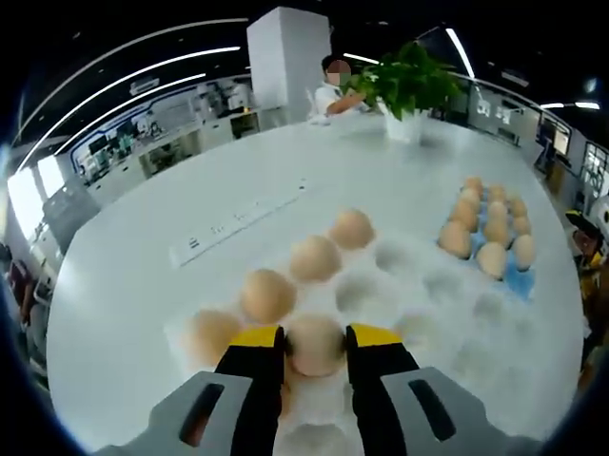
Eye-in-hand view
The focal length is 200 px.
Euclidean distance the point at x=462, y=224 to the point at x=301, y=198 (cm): 24.0
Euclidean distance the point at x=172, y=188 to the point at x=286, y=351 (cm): 52.4
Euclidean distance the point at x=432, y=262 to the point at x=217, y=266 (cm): 23.1
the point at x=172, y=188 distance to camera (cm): 44.1
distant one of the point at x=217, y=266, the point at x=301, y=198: point at x=301, y=198
